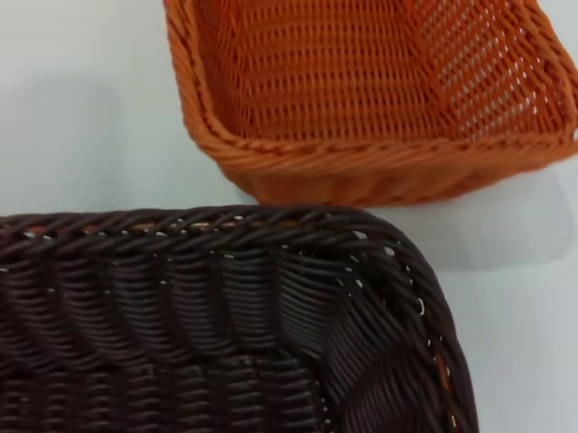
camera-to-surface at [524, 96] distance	290mm
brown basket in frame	Y
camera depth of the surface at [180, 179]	306mm
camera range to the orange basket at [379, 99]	342mm
